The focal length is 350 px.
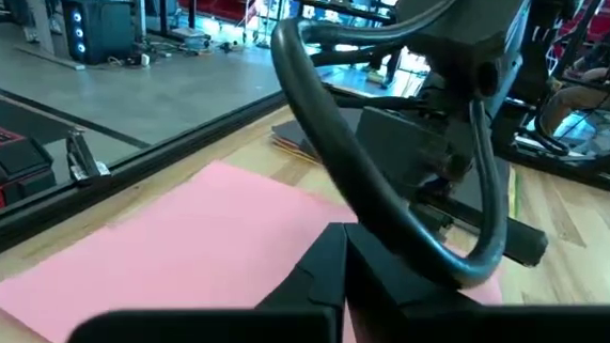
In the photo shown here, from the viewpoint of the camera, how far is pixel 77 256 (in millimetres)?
243

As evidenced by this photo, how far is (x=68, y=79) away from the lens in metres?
2.670

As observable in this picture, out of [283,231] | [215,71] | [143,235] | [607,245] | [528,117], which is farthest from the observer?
[215,71]

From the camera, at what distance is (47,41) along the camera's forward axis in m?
3.045

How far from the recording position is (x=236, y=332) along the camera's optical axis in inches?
1.39

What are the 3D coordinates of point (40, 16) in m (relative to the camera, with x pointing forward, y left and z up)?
(2.969, 2.208, 1.290)

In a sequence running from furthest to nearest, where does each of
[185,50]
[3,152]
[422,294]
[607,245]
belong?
[185,50], [3,152], [607,245], [422,294]

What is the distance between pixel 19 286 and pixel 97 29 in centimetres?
349.0

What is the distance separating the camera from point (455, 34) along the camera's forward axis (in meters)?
0.175

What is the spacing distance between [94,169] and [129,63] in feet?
11.350

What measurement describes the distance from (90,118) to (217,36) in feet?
9.091

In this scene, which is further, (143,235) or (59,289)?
(143,235)

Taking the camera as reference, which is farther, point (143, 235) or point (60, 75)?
point (60, 75)

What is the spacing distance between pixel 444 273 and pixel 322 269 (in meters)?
0.024

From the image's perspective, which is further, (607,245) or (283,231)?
(607,245)

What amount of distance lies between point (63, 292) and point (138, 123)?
2207mm

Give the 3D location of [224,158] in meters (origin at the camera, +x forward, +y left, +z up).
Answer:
(0.404, 0.092, 0.015)

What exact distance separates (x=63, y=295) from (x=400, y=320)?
9.26 inches

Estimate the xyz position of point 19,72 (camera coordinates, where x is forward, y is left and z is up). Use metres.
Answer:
(2.637, 2.117, 0.736)

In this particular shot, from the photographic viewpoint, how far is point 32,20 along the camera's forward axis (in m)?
3.236

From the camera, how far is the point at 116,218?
0.284 m

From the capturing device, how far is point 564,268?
325 mm

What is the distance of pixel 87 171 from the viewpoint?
293 millimetres
